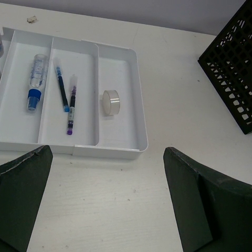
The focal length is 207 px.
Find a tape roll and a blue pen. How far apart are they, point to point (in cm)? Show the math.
Tape roll: at (111, 102), depth ≈ 40.3 cm
Blue pen: at (61, 86), depth ≈ 42.7 cm
Difference across the image ≈ 11.0 cm
Depth difference = 42.7 − 40.3 = 2.4 cm
Distance = √(difference across the image² + depth difference²) = √(11.0² + 2.4²) = 11.3 cm
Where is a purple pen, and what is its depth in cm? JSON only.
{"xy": [71, 110], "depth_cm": 40.7}
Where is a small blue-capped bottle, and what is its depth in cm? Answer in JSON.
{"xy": [37, 78], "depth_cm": 39.7}
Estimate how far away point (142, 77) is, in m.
0.522
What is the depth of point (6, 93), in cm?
39.6
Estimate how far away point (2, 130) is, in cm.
36.1
